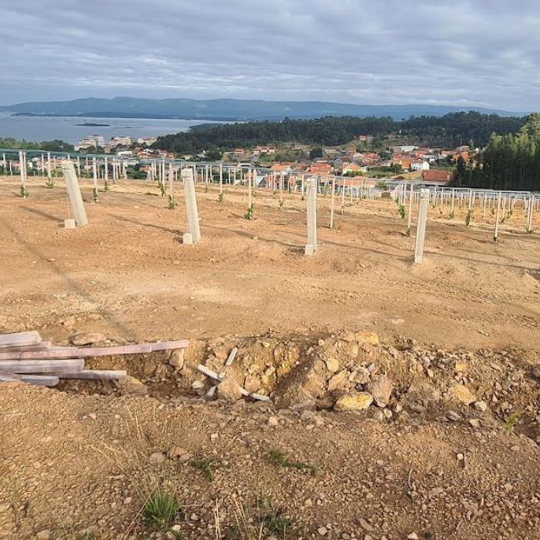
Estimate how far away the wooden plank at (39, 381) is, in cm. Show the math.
Opposite edges: (19, 379), (59, 381)
Physical size ≈ 33.3 cm
Size in pixels = sqrt((59 - 19)^2 + (381 - 379)^2) = 40 px
Focal length ≈ 570 px
Distance = focal length * physical size / size in pixels = 570 * 33.3 / 40 = 474.5 cm
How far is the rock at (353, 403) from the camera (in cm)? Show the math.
Opposite edges: (334, 401), (373, 401)
Physical size ≈ 33.1 cm
Size in pixels = 373 - 334 = 39 px
Distance = focal length * physical size / size in pixels = 570 * 33.1 / 39 = 483.8 cm
